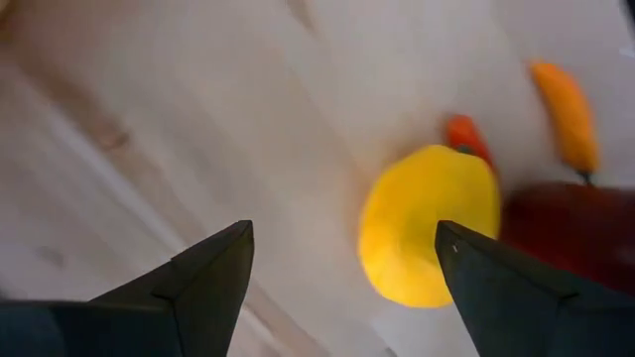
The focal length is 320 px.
Operator: how should the end effector move to reach the yellow oval fruit at column 427, row 238, relative to itself
Robot: Right 3.4cm, down 1.1cm and forward 1.9cm
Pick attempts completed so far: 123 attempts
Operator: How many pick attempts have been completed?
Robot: 123 attempts
Operator: How far must I push the gripper forward so the fingertips line up with the dark red round fruit at column 575, row 233?
Robot: 1.2cm
Operator: How far is the dark red round fruit at column 575, row 233 laterally from where the fingertips are?
Robot: Right 8.9cm
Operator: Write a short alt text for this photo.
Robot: A blurry wrist-camera view of a gripper above a pale wooden surface with colorful produce-like items on it.
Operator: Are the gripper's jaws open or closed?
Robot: The gripper's jaws are open.
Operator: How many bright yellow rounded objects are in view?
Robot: Just one.
